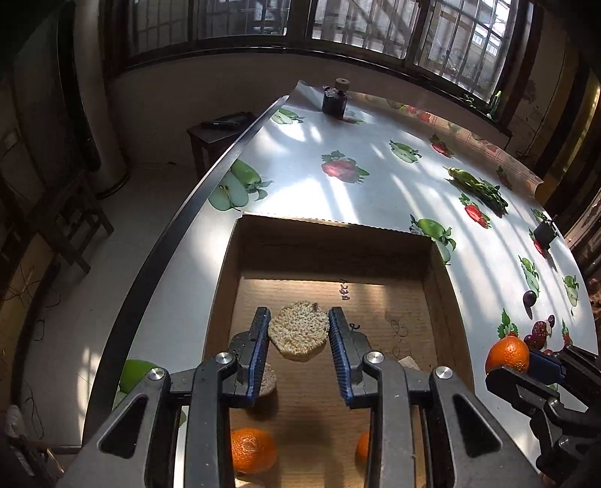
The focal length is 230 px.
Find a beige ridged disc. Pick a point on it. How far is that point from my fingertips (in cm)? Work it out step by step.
Where the fingertips would meet: pixel (299, 313), depth ≈ 13.1 cm
Beige ridged disc: pixel (299, 334), depth ≈ 10.8 cm
Ahead = object depth - fingertip depth = 10.8 - 13.1 = -2.3 cm
Right of the fingertips ≈ 0.0 cm
Down from the fingertips ≈ 0.5 cm
Total distance = √(ahead² + right² + down²) = √((-2.3)² + 0.0² + 0.5²) = 2.4 cm
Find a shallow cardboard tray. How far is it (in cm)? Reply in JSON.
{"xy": [301, 222], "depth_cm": 20.8}
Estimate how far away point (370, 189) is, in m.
0.317
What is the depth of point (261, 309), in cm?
11.7
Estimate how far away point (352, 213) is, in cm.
28.1
